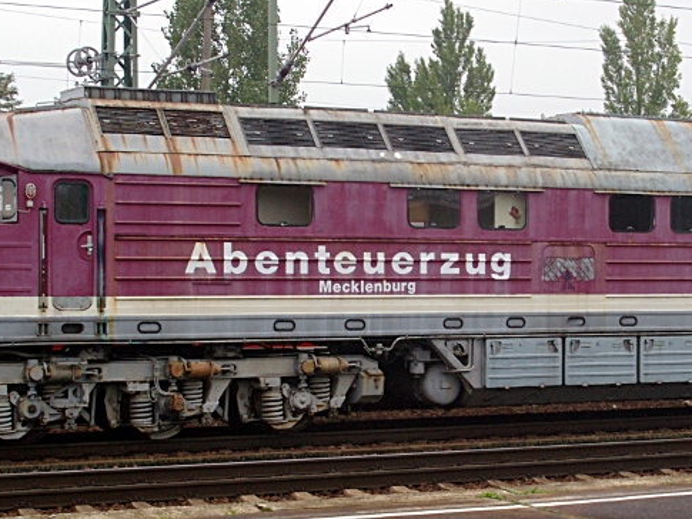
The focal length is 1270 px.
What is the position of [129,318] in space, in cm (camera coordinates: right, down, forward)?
(-247, 68, 1475)

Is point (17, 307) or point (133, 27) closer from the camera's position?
point (17, 307)

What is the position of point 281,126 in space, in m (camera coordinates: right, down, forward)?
(-0.78, -1.63, 15.71)

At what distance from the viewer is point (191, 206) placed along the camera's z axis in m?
14.9

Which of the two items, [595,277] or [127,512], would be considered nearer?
[127,512]

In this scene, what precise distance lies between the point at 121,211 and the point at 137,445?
2795 mm

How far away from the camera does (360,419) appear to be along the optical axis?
19.0 metres

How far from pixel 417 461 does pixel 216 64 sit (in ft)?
109

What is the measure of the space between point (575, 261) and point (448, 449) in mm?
3244

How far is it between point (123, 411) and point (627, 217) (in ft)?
23.3

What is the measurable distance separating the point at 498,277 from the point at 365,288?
1.85m

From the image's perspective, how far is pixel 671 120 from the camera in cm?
1826

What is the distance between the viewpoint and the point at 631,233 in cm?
1712

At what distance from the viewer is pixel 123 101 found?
15262mm

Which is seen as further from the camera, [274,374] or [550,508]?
[274,374]

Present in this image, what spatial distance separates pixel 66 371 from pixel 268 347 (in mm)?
2458

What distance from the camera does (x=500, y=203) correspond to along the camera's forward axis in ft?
53.9

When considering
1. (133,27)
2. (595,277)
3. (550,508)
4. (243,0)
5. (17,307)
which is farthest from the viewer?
(243,0)

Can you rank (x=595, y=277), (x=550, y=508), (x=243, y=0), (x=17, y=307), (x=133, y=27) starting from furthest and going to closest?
(x=243, y=0) → (x=133, y=27) → (x=595, y=277) → (x=17, y=307) → (x=550, y=508)

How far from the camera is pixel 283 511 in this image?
11.6 meters

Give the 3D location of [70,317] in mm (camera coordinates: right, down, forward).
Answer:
(-3086, 653, 14536)

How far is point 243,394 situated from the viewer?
15.8m

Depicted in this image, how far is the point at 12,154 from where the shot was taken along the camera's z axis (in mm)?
14399
